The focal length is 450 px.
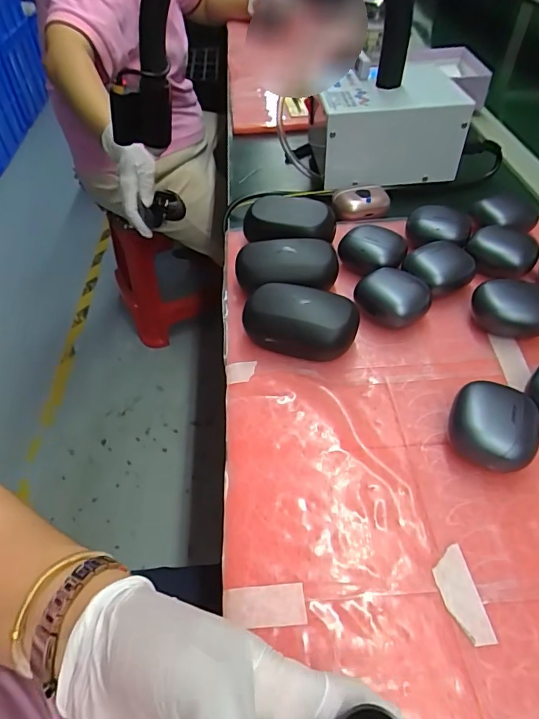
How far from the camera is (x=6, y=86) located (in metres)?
2.128

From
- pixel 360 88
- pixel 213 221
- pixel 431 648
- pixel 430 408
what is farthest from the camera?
pixel 213 221

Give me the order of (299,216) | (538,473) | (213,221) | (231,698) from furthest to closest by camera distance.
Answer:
(213,221) > (299,216) > (538,473) > (231,698)

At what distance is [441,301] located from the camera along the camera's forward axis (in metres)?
0.380

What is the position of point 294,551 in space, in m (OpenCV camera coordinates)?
(0.014, 0.108, 0.254)

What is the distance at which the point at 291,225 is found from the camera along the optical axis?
1.342ft

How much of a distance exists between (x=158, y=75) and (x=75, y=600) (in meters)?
0.516

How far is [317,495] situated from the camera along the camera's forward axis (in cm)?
27.5

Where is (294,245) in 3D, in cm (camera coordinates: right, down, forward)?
(2.2, -9.8, 38.9)

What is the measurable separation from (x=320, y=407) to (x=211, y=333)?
3.259 feet

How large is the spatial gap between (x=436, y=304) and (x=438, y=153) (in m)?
0.210

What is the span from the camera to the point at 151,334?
1.364 m

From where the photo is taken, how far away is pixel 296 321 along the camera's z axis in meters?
0.330

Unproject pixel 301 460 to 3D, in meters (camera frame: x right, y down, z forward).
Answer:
(0.021, 0.065, 0.292)

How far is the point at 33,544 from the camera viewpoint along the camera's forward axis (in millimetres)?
250

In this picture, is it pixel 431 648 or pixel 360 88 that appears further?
pixel 360 88

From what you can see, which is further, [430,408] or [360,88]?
[360,88]

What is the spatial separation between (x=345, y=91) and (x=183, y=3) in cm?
80.1

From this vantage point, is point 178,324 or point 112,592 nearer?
point 112,592

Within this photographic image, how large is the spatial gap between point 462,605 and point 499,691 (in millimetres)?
36

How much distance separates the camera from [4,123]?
81.26 inches

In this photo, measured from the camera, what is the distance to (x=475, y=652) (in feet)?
0.716

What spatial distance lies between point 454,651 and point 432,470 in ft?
0.319
